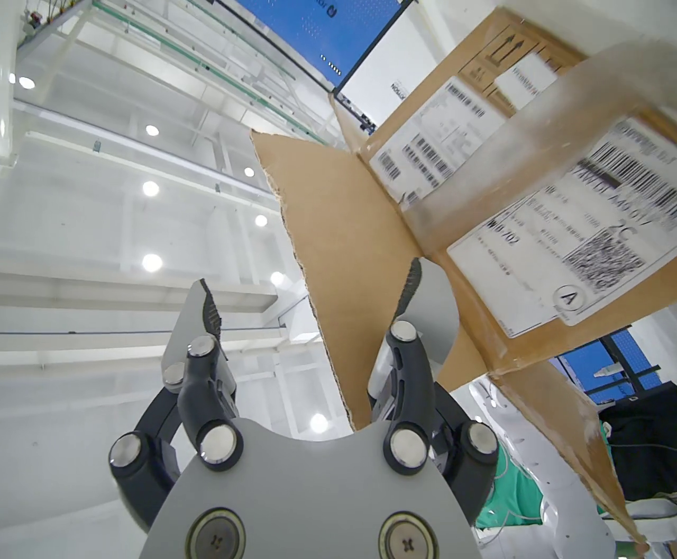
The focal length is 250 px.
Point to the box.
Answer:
(476, 174)

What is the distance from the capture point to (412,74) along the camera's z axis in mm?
2805
